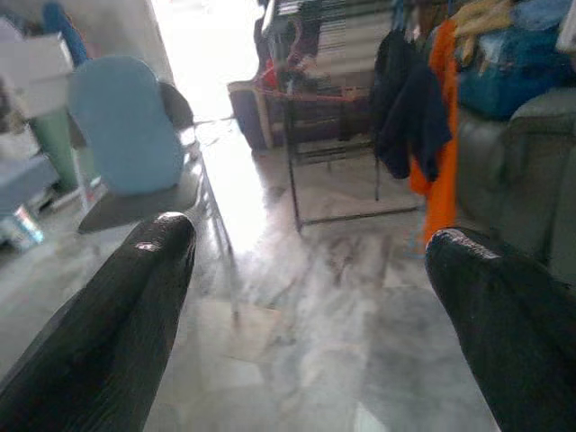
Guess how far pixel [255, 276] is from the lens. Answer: Approx. 136.1 cm.
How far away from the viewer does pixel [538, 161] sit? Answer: Approx. 97.4 cm.
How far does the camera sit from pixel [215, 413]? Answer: Approx. 92.7 cm.
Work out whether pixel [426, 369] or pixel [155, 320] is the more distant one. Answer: Pixel [426, 369].
